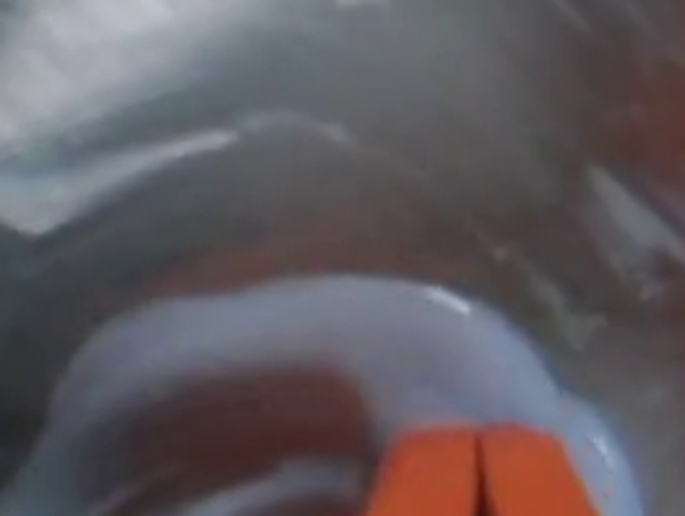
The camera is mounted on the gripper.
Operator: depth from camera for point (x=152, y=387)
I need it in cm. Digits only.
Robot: 11.6
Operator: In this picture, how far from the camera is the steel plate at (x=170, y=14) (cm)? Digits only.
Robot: 10.7
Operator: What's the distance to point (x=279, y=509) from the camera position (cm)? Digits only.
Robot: 12.2
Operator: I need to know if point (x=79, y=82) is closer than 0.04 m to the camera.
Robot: No.
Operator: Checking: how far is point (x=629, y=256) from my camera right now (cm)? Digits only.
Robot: 12.3
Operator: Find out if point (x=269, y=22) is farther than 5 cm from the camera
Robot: Yes.
